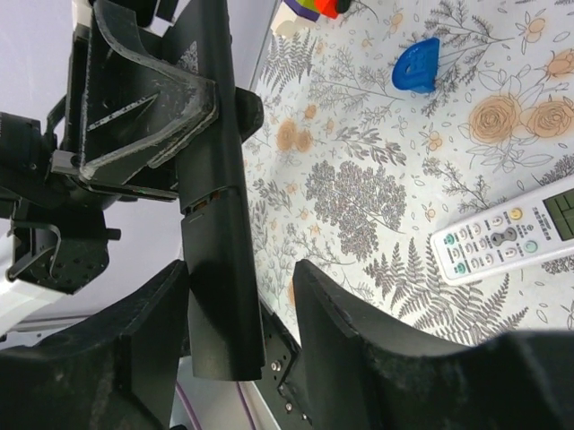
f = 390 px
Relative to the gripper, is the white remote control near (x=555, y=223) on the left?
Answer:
No.
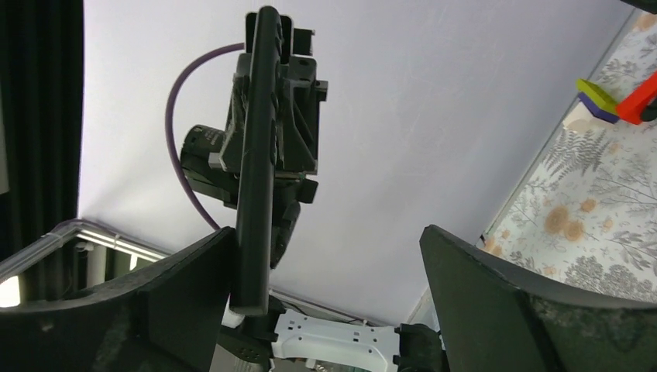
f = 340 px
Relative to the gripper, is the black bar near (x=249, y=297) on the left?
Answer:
Yes.
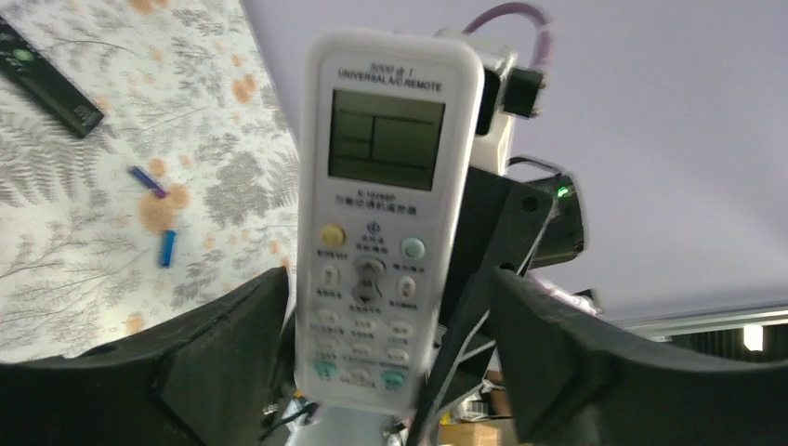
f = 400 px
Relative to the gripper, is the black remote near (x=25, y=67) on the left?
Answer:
Yes.
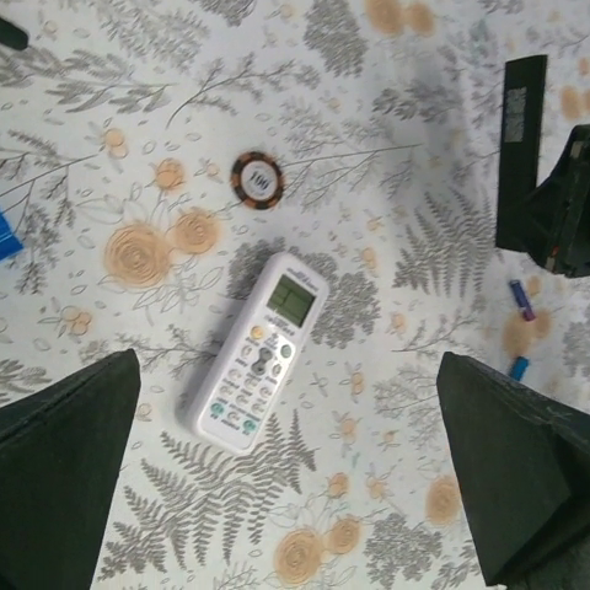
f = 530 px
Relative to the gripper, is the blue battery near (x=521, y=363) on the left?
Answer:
No.
